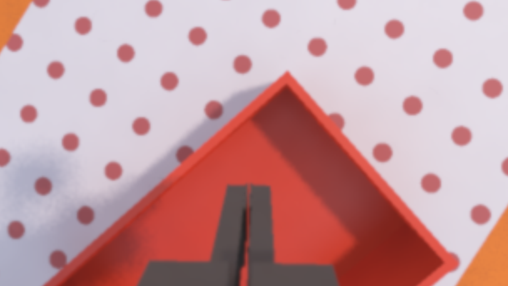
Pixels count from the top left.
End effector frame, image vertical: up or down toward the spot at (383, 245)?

Move down in the image.

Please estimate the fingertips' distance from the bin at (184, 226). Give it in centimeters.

It measures 18.6cm.

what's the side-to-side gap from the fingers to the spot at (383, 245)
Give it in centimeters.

9.3cm to the right.

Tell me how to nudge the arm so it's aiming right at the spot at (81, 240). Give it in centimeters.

That's 13.8cm to the left and 10.1cm down.

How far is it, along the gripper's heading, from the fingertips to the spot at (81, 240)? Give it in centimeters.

Around 16.1cm to go.

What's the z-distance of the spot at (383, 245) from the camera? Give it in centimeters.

Approximately 28.7cm.

